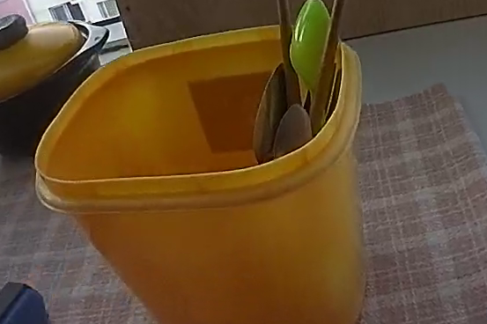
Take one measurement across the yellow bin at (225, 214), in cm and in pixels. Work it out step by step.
True size ≈ 13.6 cm
Edge pixels: (38, 192), (357, 187)
Size in pixels = √((357 - 38)² + (192 - 187)²) = 319 px
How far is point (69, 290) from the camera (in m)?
0.353
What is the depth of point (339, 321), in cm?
26.2
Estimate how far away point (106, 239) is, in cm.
22.6
